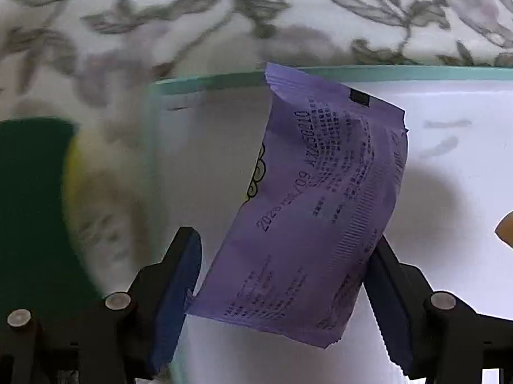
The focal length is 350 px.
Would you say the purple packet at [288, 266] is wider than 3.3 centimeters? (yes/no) Yes
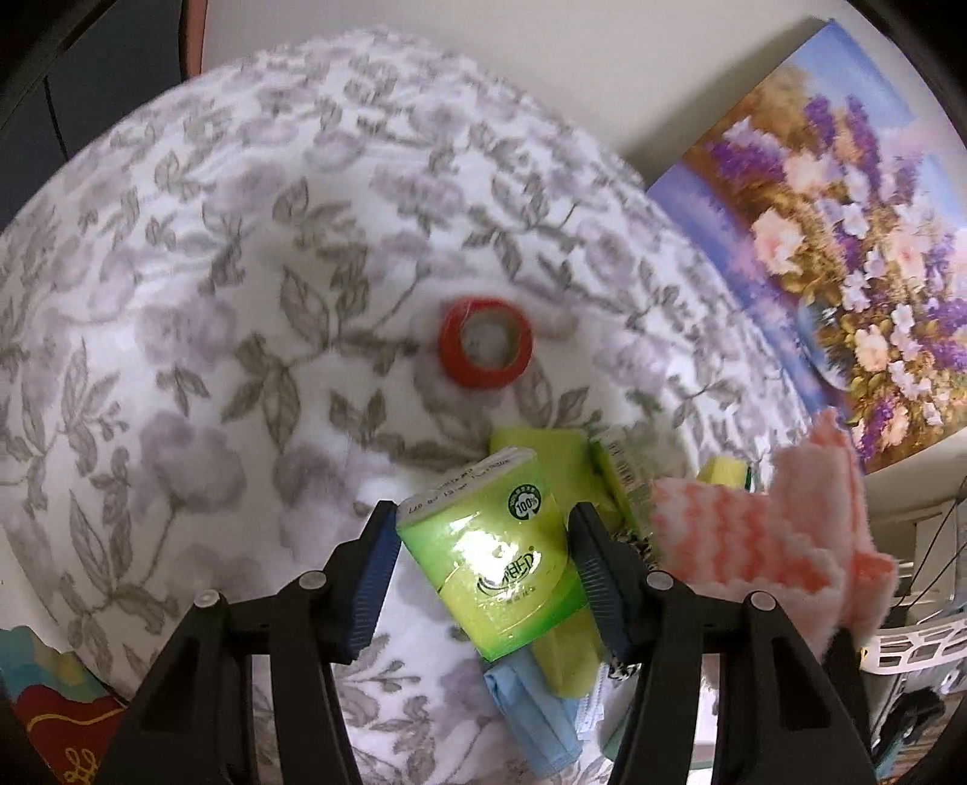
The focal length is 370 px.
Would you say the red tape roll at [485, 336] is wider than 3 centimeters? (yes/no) Yes
